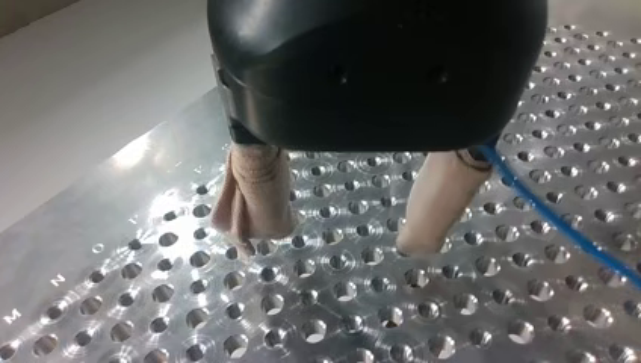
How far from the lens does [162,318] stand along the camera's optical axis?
177mm

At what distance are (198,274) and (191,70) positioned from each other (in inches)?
62.37

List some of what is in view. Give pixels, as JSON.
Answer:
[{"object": "blue cable", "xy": [560, 220]}]

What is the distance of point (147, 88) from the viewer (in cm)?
158.5

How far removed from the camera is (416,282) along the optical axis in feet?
0.587

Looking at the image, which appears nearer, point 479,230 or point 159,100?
point 479,230

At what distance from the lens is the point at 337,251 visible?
0.192 m

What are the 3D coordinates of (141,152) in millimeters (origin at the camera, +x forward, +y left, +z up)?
(250, 100, 24)

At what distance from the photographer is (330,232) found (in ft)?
0.655

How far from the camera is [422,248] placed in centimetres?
15.6

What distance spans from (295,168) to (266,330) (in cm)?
8.8

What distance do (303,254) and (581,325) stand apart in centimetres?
10.5

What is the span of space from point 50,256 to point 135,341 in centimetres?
6.5

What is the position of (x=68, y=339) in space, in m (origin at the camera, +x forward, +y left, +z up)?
(0.173, 0.097, -0.054)

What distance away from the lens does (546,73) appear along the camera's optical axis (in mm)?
271

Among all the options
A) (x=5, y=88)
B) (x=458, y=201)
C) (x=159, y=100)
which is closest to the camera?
(x=458, y=201)

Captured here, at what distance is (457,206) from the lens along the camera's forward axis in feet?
0.455

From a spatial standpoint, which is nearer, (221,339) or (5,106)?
(221,339)
